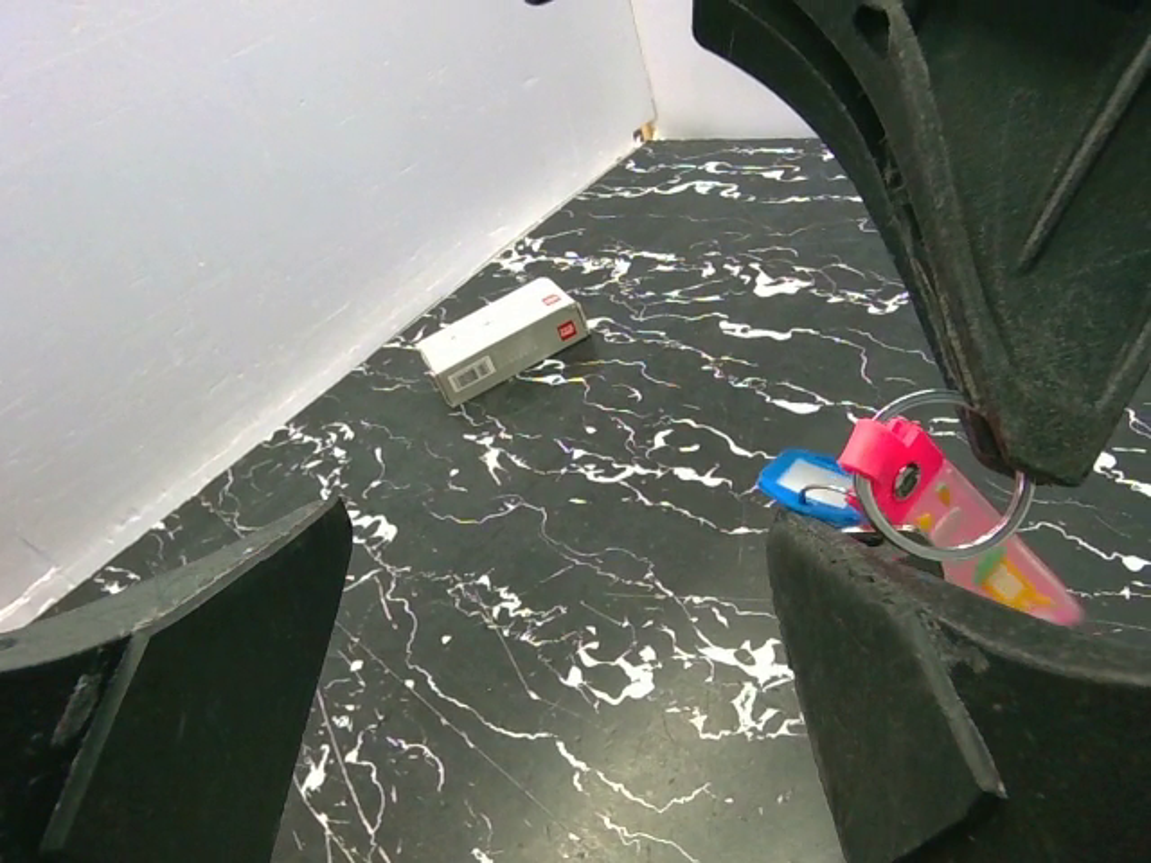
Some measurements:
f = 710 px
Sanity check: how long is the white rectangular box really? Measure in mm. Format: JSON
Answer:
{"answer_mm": 110}
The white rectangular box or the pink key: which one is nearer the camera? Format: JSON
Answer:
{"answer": "pink key"}
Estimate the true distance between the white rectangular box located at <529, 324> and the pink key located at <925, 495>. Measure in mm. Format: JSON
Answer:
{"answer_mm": 384}
